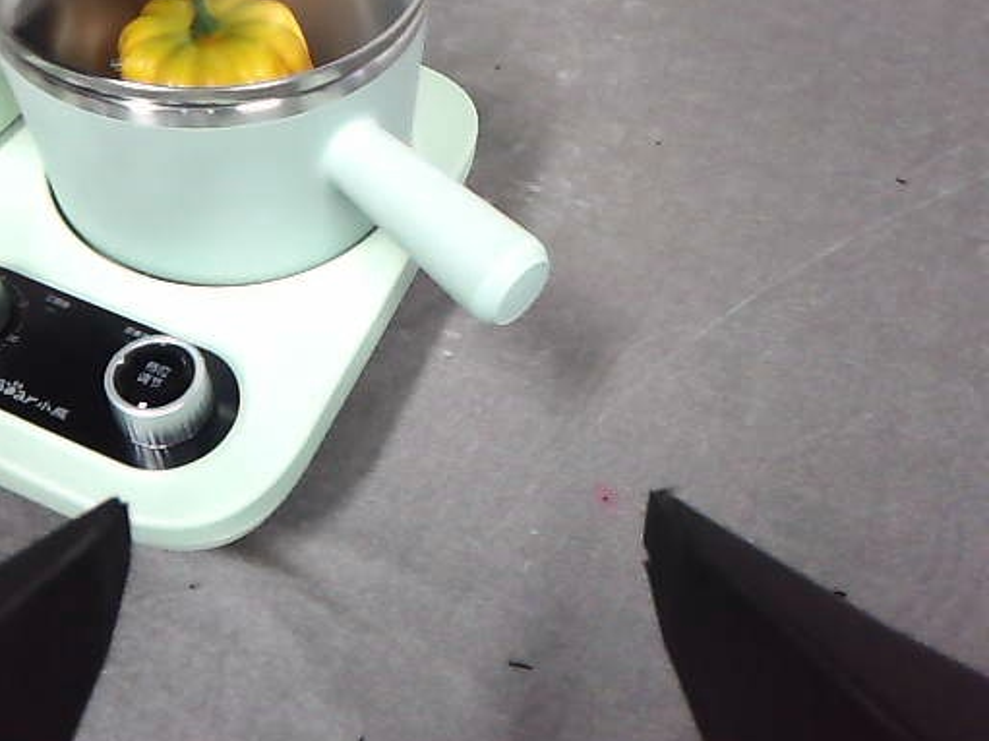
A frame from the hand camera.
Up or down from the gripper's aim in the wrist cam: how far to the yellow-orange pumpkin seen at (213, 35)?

2.0 in up in the tool frame.

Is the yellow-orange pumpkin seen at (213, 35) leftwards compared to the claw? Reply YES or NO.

YES.

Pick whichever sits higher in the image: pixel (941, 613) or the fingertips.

The fingertips are higher in the image.

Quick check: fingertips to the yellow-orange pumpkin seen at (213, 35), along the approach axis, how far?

The yellow-orange pumpkin seen at (213, 35) is 10.1 in ahead.

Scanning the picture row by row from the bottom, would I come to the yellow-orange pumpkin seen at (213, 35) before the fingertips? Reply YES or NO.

NO.

